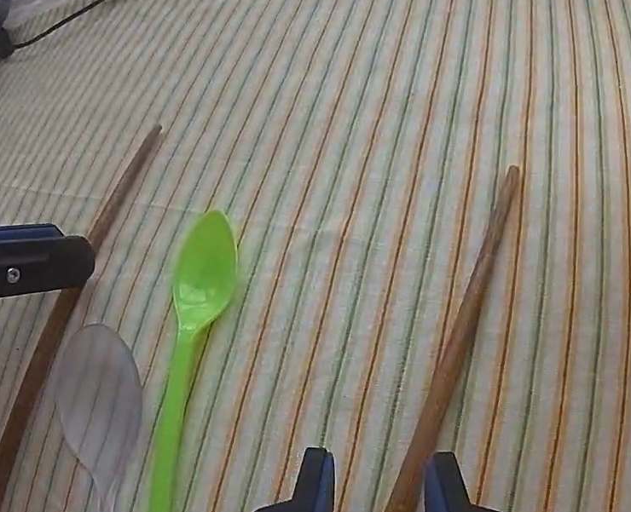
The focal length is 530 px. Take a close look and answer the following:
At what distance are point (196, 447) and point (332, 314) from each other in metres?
0.059

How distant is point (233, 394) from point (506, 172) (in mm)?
116

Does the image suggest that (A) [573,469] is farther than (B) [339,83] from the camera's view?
No

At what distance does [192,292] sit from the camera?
0.567ft

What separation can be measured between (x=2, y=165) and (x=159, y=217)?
13.3cm

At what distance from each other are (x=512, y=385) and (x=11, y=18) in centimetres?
48.6

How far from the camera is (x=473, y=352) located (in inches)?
5.67

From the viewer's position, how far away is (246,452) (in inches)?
5.74

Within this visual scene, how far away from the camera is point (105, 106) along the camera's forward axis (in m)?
0.249

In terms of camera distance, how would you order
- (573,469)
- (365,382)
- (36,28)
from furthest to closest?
(36,28), (365,382), (573,469)

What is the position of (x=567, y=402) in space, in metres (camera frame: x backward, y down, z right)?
(-0.129, 0.040, 0.070)

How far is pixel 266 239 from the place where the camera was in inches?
7.10

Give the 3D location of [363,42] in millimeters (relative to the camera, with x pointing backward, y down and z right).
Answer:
(-222, -97, 19)

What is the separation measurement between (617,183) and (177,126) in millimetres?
179

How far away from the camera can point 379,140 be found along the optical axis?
7.50 inches

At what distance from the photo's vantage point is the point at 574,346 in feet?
0.448

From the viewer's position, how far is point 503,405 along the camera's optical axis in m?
0.134

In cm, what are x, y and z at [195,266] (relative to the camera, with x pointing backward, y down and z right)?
(-17.6, 0.3, -4.1)

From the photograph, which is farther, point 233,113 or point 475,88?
point 233,113

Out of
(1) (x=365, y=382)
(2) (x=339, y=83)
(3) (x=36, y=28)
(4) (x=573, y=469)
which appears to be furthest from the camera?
(3) (x=36, y=28)

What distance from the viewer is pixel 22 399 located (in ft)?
0.573

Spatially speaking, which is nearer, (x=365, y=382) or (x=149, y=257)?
(x=365, y=382)

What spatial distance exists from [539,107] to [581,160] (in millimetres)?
29
